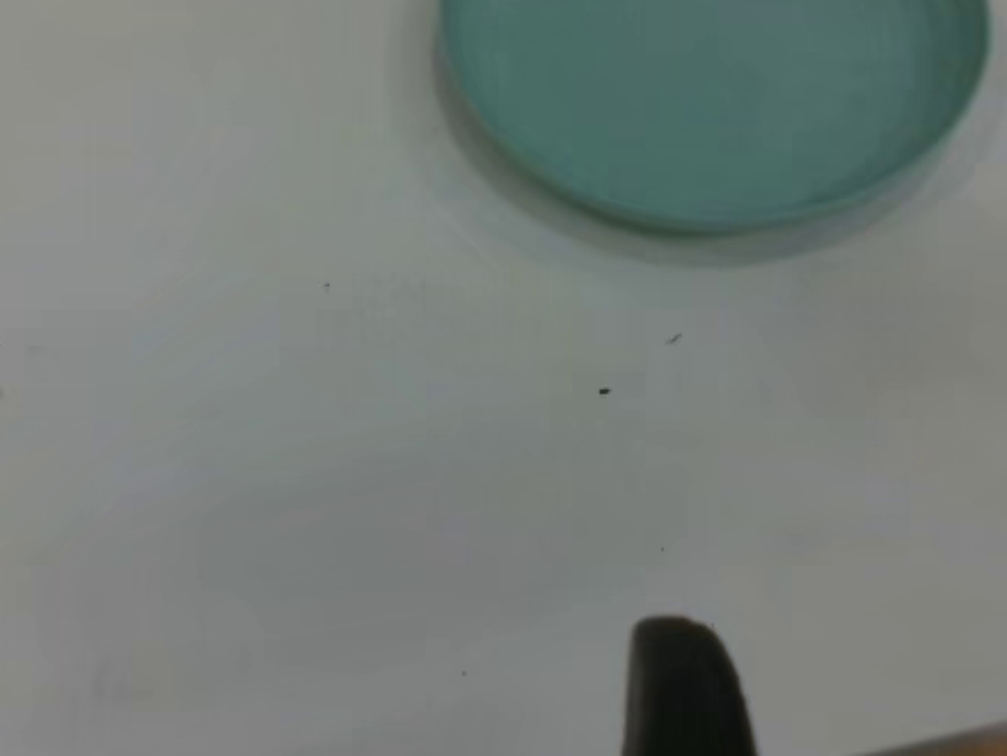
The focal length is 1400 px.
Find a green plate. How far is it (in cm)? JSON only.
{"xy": [712, 33], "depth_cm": 53.6}
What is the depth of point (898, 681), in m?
0.425
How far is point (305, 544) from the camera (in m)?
0.452
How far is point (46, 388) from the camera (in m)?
0.481
